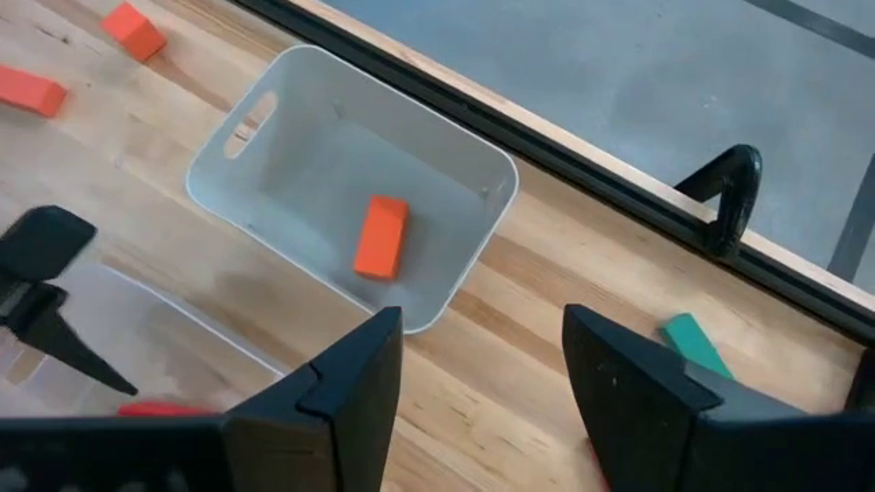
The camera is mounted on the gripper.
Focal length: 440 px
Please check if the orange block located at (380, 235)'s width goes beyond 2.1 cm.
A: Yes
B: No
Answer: A
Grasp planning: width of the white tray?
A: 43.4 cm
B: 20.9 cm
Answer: B
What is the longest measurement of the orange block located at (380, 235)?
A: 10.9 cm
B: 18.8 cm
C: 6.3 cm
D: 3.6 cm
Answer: C
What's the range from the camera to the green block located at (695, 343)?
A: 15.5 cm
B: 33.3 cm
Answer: B
